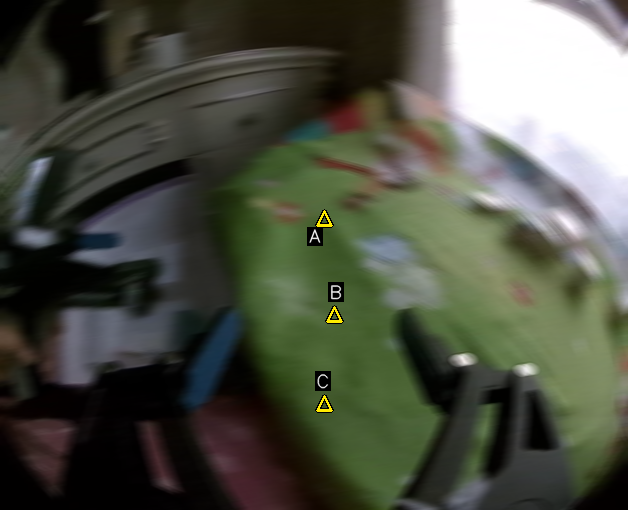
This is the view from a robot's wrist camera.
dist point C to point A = 17.8 cm.
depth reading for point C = 13.3 cm.
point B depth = 17.9 cm.
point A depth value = 25.3 cm.
